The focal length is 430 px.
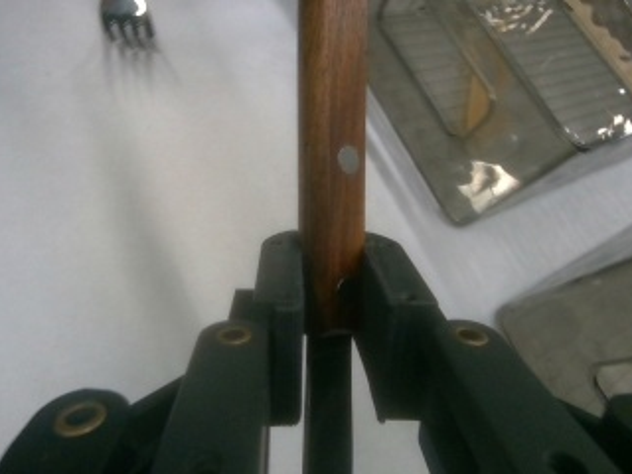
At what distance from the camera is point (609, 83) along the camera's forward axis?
35.8 centimetres

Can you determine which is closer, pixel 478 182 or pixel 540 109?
pixel 540 109

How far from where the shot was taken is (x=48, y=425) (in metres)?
0.051

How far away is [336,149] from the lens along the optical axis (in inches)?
3.02

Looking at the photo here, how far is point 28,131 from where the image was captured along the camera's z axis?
170 millimetres

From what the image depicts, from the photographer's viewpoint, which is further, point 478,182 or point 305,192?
point 478,182

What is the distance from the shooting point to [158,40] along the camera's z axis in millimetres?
213

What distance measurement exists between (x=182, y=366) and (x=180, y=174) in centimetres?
8.2

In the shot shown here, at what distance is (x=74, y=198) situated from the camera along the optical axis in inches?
6.52

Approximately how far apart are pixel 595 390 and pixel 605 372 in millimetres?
11

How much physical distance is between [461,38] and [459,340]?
6.61 inches

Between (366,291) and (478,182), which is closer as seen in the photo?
(366,291)

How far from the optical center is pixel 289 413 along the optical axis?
6.9cm

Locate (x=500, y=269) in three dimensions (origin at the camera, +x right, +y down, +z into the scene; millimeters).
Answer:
(98, 17, 235)

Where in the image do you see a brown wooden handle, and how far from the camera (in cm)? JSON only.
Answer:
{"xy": [330, 119], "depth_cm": 7.6}

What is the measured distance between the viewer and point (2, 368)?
0.135 metres

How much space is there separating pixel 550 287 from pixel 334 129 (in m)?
0.162

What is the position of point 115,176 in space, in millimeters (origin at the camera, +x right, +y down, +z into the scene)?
(-85, -25, 176)
